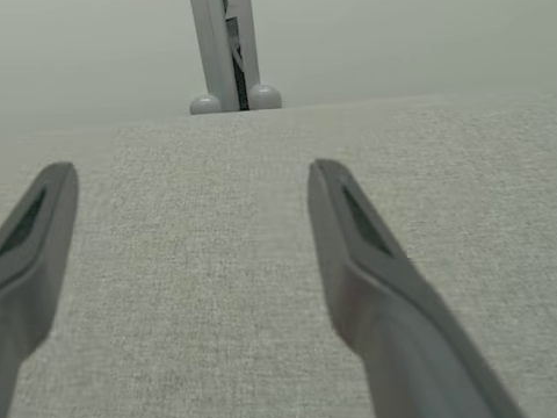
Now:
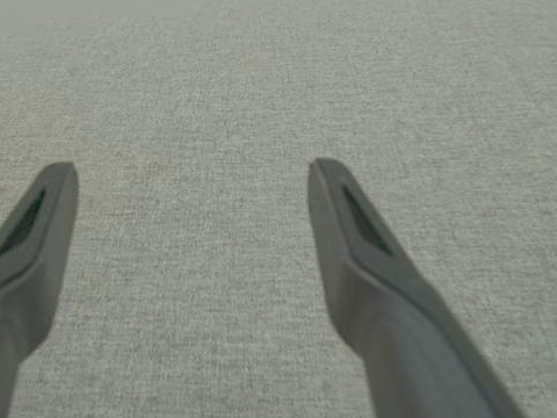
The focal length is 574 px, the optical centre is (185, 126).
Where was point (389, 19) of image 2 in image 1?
[426, 156]
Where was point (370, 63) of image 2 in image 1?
[413, 222]
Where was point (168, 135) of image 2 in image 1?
[187, 328]
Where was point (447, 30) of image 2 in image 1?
[494, 173]
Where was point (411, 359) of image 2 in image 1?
on the gripper
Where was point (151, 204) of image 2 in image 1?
out of view
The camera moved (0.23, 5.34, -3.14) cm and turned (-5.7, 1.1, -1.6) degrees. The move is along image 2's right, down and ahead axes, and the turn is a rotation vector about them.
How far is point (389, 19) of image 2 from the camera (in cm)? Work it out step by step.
Match in image 1: (426, 156)
Lens distortion: small
Corrected for the turn = (426, 156) rotated by (5.7, -1.1, 1.6) degrees = (413, 105)
Shift in y = 105 − 19 = 86 px
Pixels from centre = 105 − 126 = -21 px
Depth = (focal length × move down − pixels from centre × move ahead) / shift = (574 × 5.34 − (-21) × (-3.14)) / 86 = (3065.16 − 65.94) / 86 = 2999.22 / 86 = 34.9 cm
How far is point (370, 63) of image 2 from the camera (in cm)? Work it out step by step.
Match in image 1: (413, 222)
Lens distortion: small
Corrected for the turn = (413, 222) rotated by (5.7, -1.1, 1.6) degrees = (396, 170)
Shift in y = 170 − 63 = 107 px
Pixels from centre = 170 − 126 = 44 px
Depth = (focal length × move down − pixels from centre × move ahead) / shift = (574 × 5.34 − 44 × (-3.14)) / 107 = (3065.16 − (-138.16)) / 107 = 3203.32 / 107 = 29.9 cm
